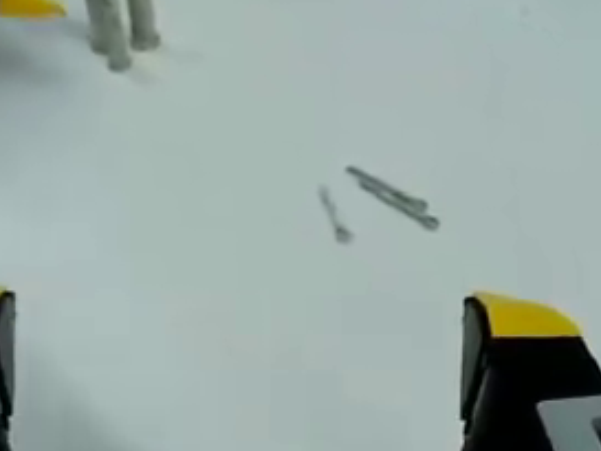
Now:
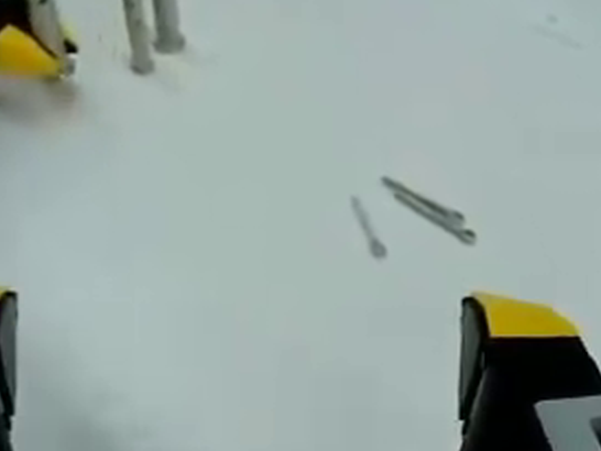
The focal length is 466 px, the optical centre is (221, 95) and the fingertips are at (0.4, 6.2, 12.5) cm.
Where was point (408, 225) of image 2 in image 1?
[372, 212]
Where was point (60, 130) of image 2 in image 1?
[45, 117]
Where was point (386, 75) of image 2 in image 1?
[357, 69]
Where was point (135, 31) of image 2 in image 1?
[112, 29]
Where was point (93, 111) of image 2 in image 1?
[75, 100]
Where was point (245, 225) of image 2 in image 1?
[218, 213]
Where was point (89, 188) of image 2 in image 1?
[71, 173]
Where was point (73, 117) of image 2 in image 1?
[57, 105]
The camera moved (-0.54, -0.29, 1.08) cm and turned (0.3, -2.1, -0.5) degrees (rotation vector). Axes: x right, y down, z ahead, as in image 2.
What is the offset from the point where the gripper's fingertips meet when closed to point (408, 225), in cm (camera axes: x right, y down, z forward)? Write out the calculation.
Same point in image 1: (372, 212)
Lens distortion: too large to triangulate
Estimated depth ≈ 22.4 cm
Right of the camera ≈ 9.8 cm
Down from the camera ≈ 6.8 cm
From the fingertips = (right, down, depth) − fingertips = (9.8, 6.8, 22.4) − (0.4, 6.2, 12.5) = (9.4, 0.6, 9.9) cm
Between the fingers? no
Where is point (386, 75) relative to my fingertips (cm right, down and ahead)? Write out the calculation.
Same point in image 1: (357, 69)
Lens distortion: too large to triangulate
Estimated depth ≈ 32.6 cm
Right of the camera ≈ 12.1 cm
Down from the camera ≈ -1.4 cm
From the fingertips = (right, down, depth) − fingertips = (12.1, -1.4, 32.6) − (0.4, 6.2, 12.5) = (11.7, -7.6, 20.1) cm
Between the fingers? no
